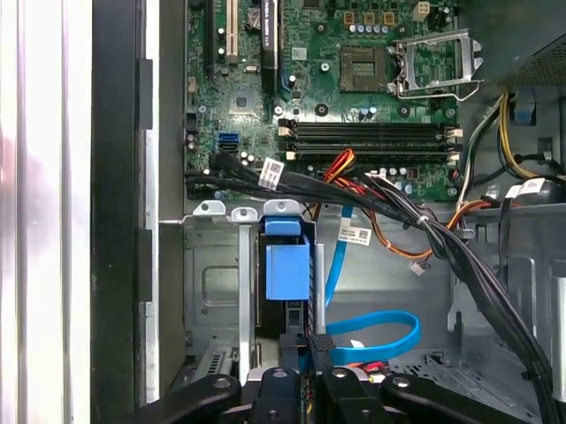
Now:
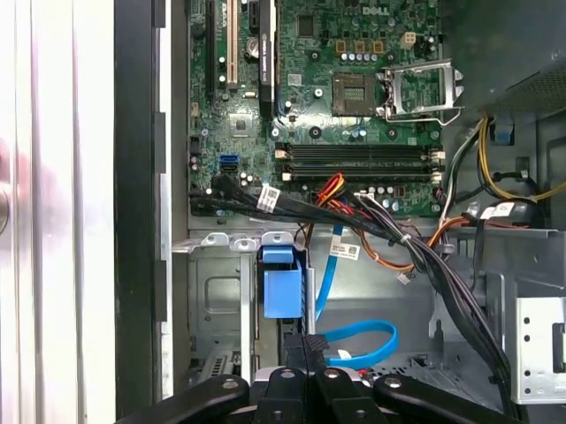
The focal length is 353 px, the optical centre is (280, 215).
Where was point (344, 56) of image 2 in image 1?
[352, 28]
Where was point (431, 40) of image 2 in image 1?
[446, 10]
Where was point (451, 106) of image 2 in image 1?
[469, 80]
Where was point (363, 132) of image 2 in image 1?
[373, 110]
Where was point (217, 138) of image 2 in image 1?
[215, 115]
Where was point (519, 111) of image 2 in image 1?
[544, 85]
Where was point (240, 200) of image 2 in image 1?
[240, 177]
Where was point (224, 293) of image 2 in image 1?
[222, 284]
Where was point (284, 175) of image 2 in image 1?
[288, 154]
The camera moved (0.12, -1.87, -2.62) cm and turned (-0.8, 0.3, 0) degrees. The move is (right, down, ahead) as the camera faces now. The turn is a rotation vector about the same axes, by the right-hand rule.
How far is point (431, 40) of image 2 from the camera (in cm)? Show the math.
In image 1: (446, 10)
Lens distortion: small
With the camera's turn undone = (446, 10) rotated by (0.8, -0.3, 0) degrees = (445, 4)
Parallax in y = 4 - 40 = -36 px
Pixels from centre = 4 - 215 = -211 px
Depth = (focal length * move down - pixels from centre * move ahead) / parallax = (353 * (-1.87) - (-211) * (-2.62)) / (-36) = (-660.11 - 552.82) / (-36) = -1212.93 / (-36) = 33.7 cm
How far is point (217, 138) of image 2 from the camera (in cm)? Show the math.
In image 1: (215, 115)
Lens distortion: small
With the camera's turn undone = (215, 115) rotated by (0.8, -0.3, 0) degrees = (213, 110)
Parallax in y = 110 - 138 = -28 px
Pixels from centre = 110 - 215 = -105 px
Depth = (focal length * move down - pixels from centre * move ahead) / parallax = (353 * (-1.87) - (-105) * (-2.62)) / (-28) = (-660.11 - 275.1) / (-28) = -935.21 / (-28) = 33.4 cm
